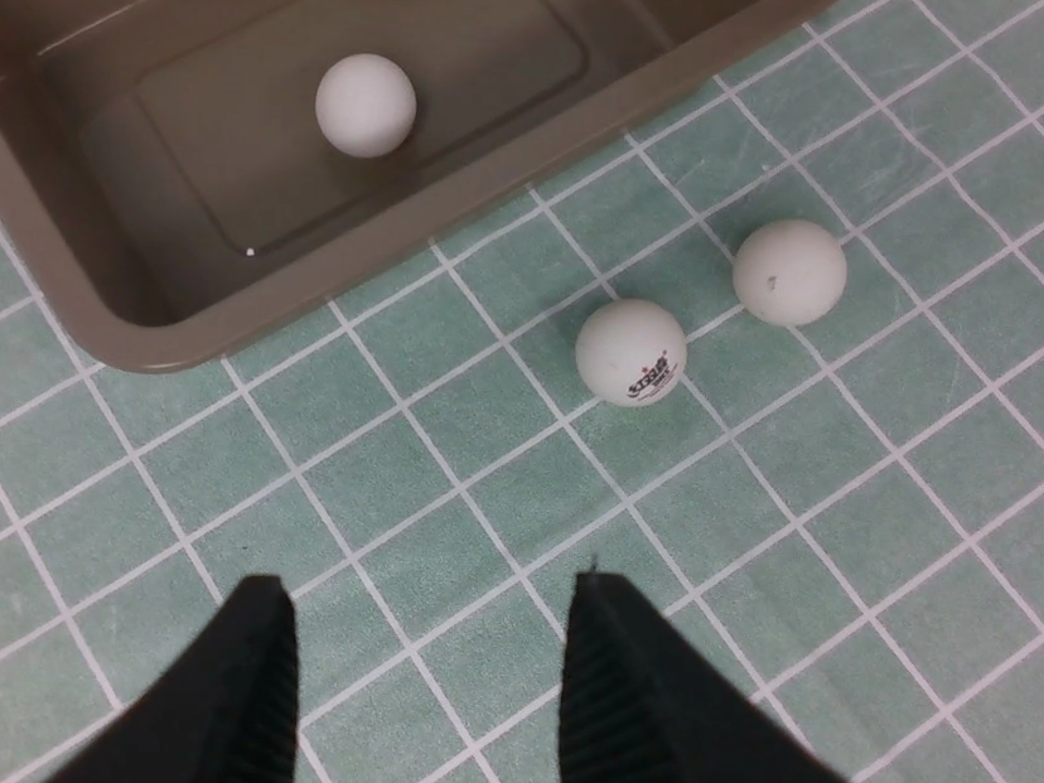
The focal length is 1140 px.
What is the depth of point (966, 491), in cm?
42.2
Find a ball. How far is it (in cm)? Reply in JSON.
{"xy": [632, 337], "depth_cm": 40.7}
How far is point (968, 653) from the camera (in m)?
0.40
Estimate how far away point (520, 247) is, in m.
0.46
